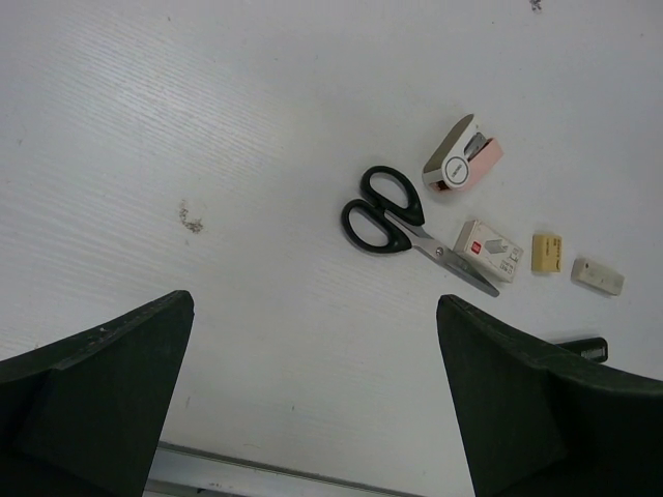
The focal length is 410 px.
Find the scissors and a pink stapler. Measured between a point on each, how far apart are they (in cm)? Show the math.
Scissors: pixel (401, 223), depth ~ 31.0 cm
Pink stapler: pixel (466, 155), depth ~ 31.2 cm
Gap across the image ~ 7.3 cm
Depth gap = 31.2 - 31.0 = 0.2 cm
Total distance = sqrt(gap across the image**2 + depth gap**2) = sqrt(7.3**2 + 0.2**2) = 7.3 cm
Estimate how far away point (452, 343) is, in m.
0.131
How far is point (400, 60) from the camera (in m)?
0.314
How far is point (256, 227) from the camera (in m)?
0.278
